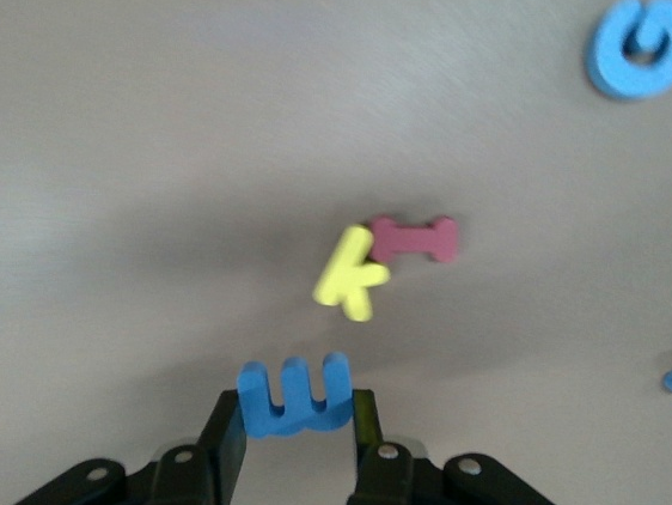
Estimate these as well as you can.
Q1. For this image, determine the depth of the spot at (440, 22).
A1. I'd say 156 millimeters.

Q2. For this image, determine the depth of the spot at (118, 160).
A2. I'd say 169 millimeters.

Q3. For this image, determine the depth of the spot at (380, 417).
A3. I'd say 187 millimeters.

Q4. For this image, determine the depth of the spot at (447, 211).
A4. I'd say 169 millimeters.

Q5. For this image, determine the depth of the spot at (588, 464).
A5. I'd say 189 millimeters.

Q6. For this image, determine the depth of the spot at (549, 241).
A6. I'd say 170 millimeters.

